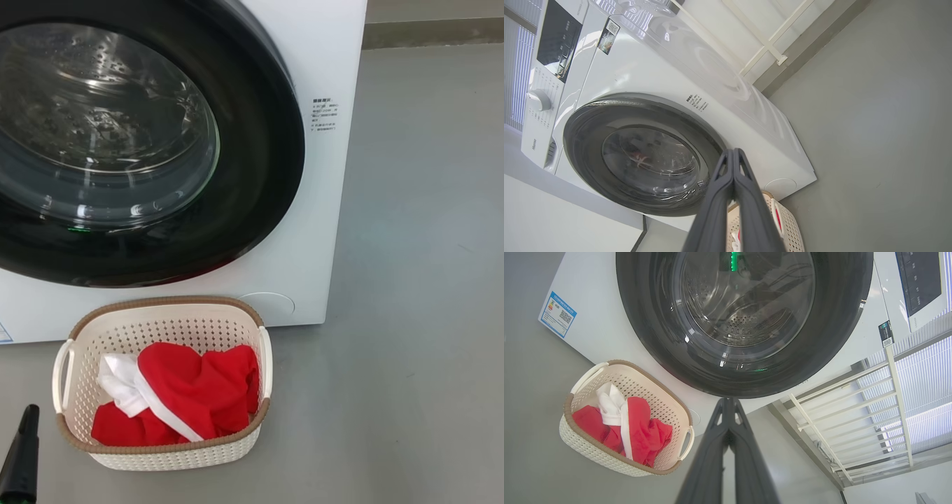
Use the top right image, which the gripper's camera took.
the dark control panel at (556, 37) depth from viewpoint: 323mm
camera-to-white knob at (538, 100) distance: 369mm
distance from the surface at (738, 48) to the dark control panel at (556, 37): 959mm
